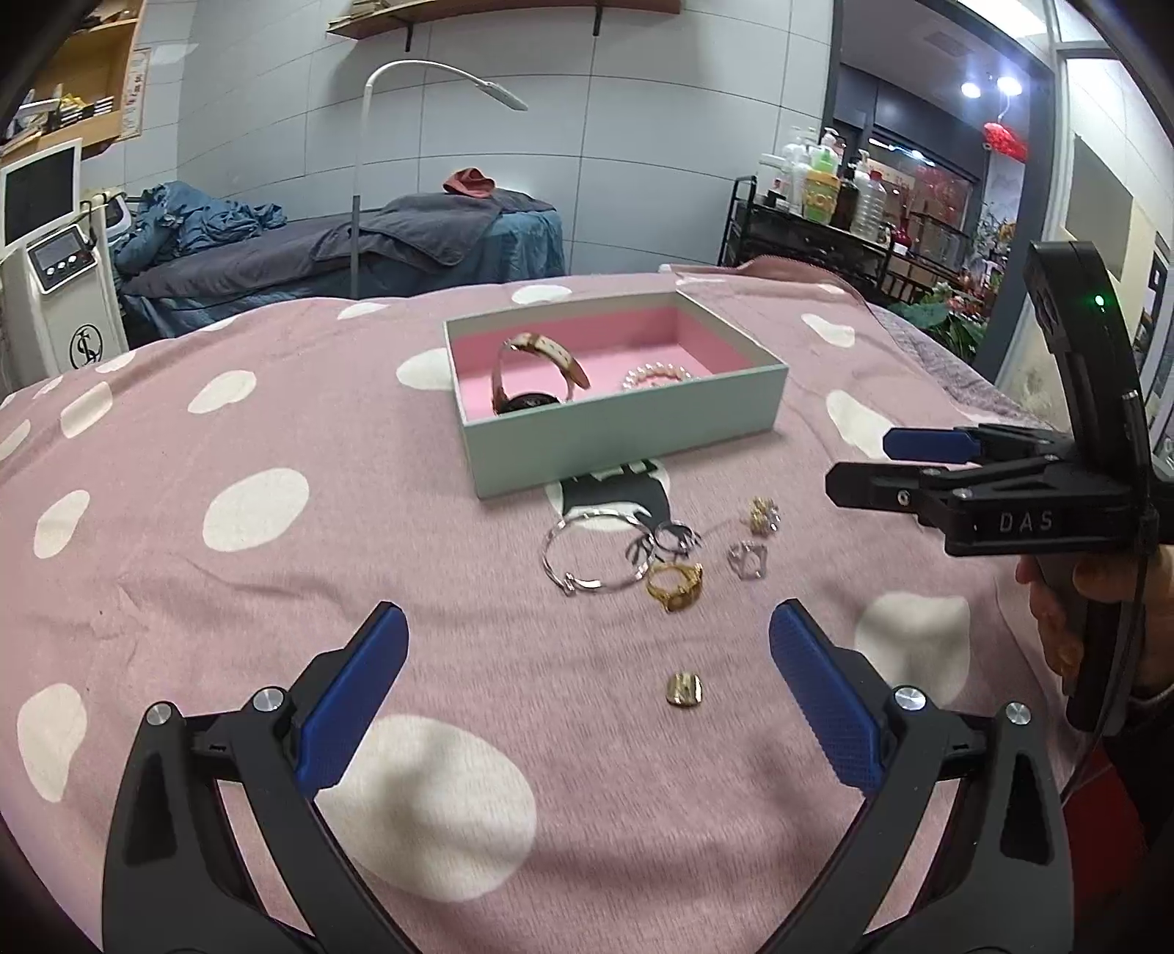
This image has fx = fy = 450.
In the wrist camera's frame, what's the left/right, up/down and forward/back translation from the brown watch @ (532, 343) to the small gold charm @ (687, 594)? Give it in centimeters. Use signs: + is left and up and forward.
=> [-7, -13, -7]
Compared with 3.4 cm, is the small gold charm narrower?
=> Yes
